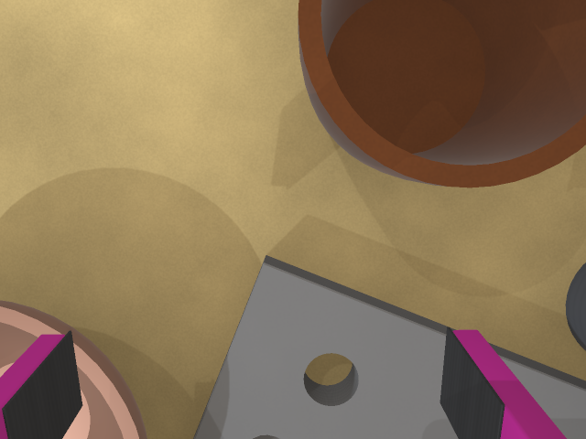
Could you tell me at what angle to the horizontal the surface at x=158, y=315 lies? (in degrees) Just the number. 0
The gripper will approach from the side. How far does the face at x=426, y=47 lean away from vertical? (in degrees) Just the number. 90
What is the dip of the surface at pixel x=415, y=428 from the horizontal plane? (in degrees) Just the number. 0
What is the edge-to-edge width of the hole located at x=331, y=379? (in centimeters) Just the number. 1.8
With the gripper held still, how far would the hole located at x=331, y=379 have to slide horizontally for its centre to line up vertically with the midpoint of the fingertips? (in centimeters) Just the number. 2.9
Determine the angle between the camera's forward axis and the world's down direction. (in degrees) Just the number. 5
